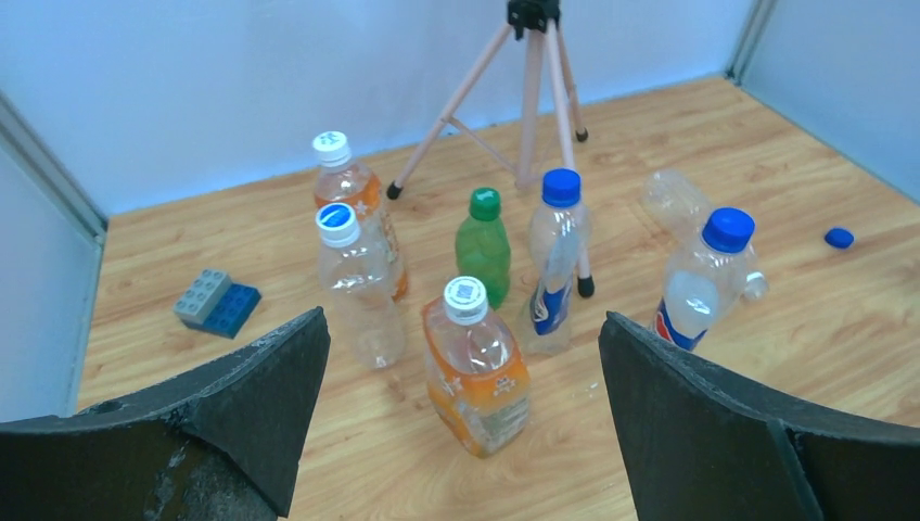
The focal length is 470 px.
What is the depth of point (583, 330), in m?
0.540
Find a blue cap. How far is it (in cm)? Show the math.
Location: (729, 225)
Endpoints: (718, 251), (738, 209)
Size in pixels = √((738 - 718)² + (251 - 209)²) = 47 px
Real size ≈ 3.1 cm
Depth = focal length × real size / size in pixels = 470 × 3.1 / 47 = 31.0 cm
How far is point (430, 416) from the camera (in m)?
0.476
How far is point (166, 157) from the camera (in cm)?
67.1
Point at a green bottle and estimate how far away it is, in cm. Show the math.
Location: (481, 244)
Endpoints: (455, 248), (509, 248)
Size in pixels = 509 - 455 = 54 px
Real size ≈ 5.7 cm
Depth = focal length × real size / size in pixels = 470 × 5.7 / 54 = 49.6 cm
